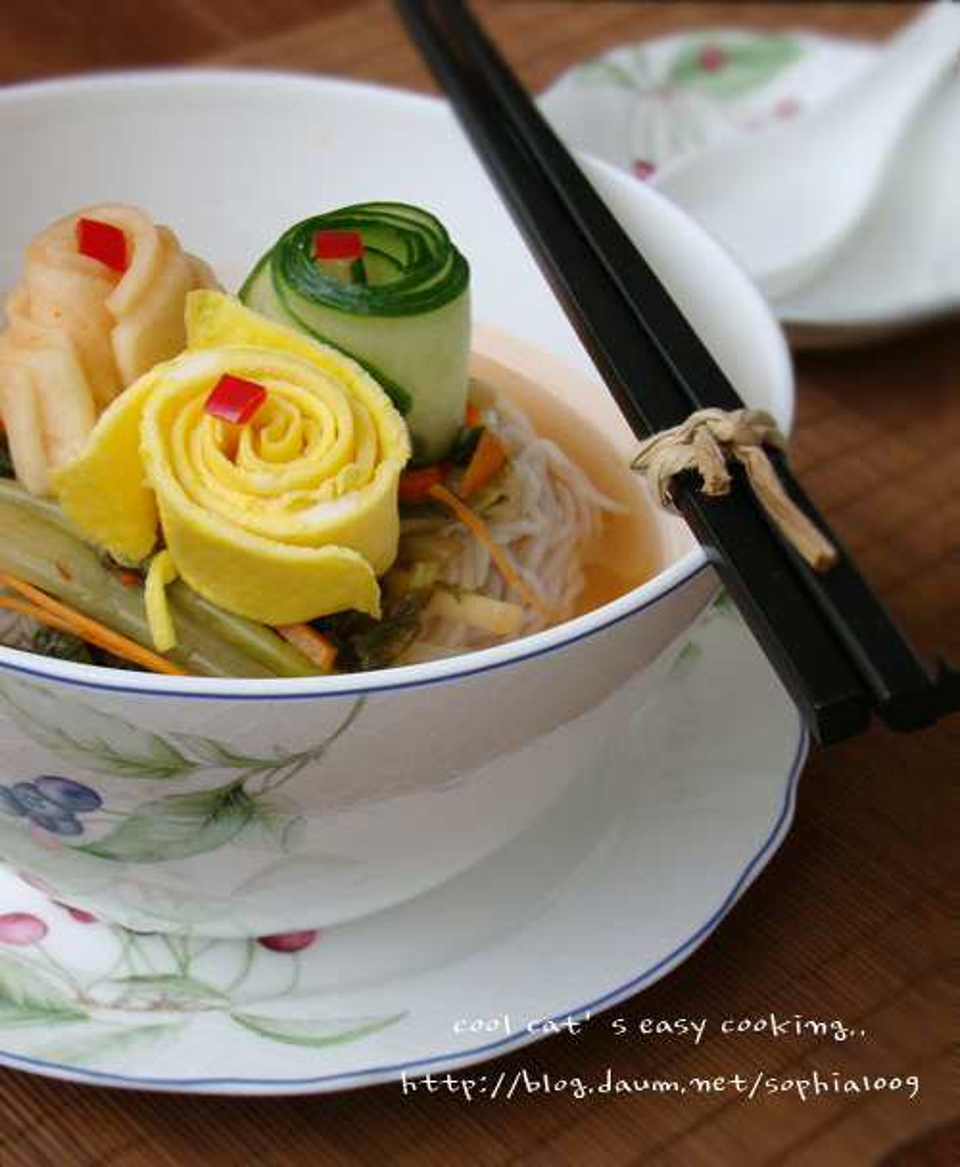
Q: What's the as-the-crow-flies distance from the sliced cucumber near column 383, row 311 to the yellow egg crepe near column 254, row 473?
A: 1.3in or so.
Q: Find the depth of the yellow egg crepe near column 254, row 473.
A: Around 11.8in.
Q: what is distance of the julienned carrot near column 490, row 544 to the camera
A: I'd say 13.3in.
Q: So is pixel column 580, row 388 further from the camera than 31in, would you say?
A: No
